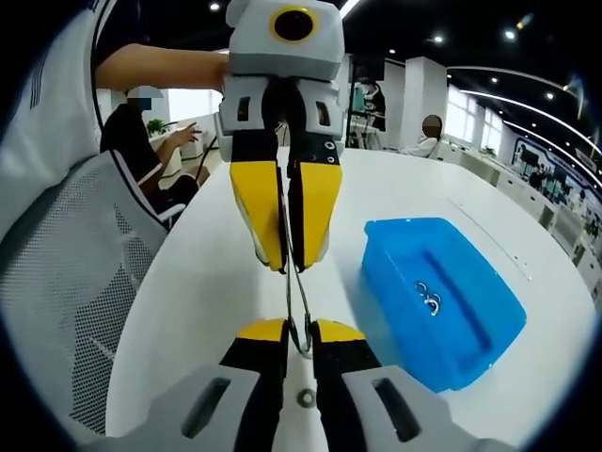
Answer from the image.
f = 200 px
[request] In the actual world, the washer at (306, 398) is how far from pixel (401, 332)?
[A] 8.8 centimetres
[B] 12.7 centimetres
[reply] [A] 8.8 centimetres
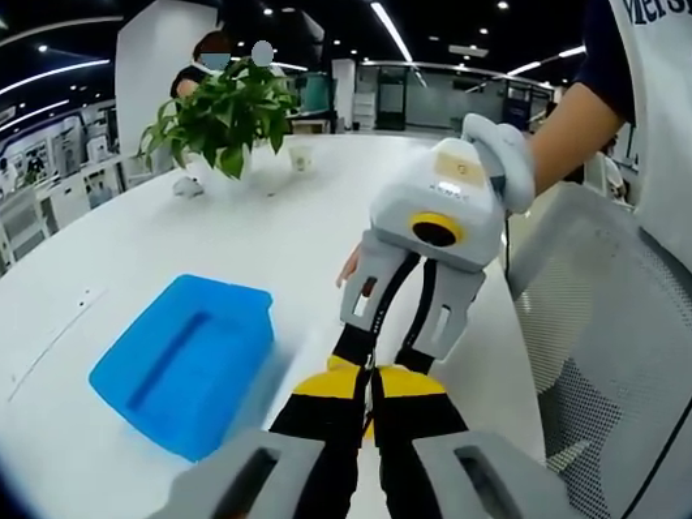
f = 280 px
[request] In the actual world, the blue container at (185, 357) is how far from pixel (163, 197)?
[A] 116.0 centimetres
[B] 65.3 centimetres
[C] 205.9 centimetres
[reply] [B] 65.3 centimetres
